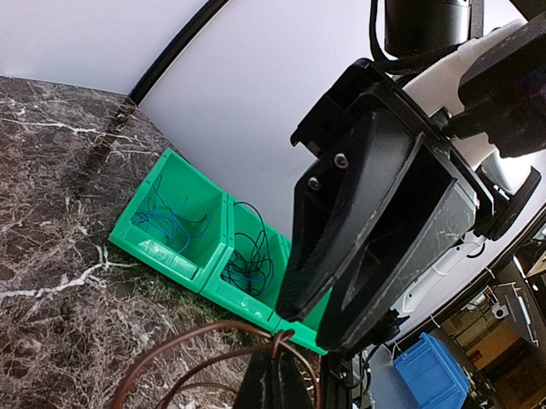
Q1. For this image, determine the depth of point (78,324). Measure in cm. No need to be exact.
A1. Close to 20 centimetres.

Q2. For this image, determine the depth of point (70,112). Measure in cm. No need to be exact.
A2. Close to 41 centimetres.

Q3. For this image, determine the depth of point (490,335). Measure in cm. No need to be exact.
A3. Close to 334 centimetres.

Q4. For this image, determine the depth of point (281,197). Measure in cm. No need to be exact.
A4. Close to 71 centimetres.

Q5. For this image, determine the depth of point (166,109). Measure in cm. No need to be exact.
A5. Close to 73 centimetres.

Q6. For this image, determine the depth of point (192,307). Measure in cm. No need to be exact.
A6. Close to 34 centimetres.

